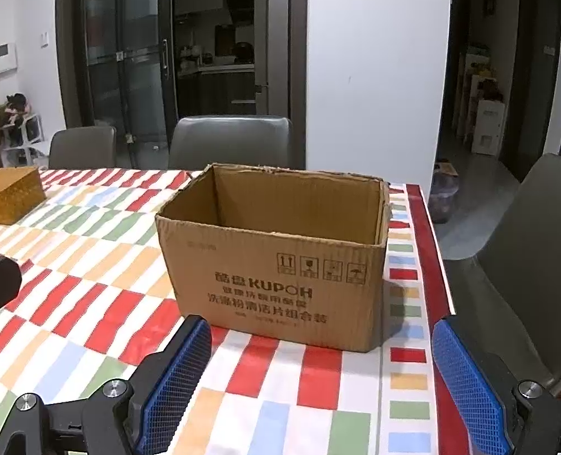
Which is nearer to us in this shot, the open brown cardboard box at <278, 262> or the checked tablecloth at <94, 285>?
open brown cardboard box

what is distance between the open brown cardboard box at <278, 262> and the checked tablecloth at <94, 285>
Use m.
0.338

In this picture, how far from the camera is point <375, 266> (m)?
0.288

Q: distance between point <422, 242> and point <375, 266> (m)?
0.294

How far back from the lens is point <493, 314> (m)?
0.684

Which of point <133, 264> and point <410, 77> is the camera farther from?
point <410, 77>

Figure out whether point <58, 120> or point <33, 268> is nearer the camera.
point <33, 268>

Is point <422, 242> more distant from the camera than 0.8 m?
no

